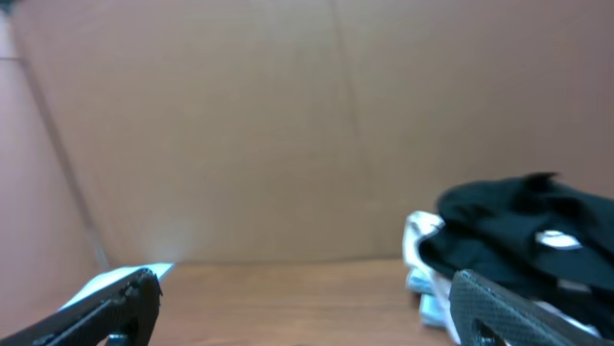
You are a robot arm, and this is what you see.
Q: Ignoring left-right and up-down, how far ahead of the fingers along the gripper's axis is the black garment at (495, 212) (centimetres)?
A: 27.5
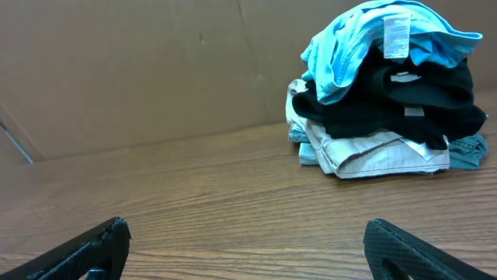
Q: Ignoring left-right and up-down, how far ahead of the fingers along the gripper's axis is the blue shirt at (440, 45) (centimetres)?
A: 23.8
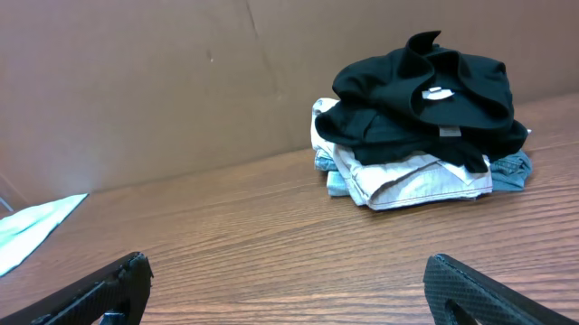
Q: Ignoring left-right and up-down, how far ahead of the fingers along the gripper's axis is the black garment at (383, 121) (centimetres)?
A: 28.2
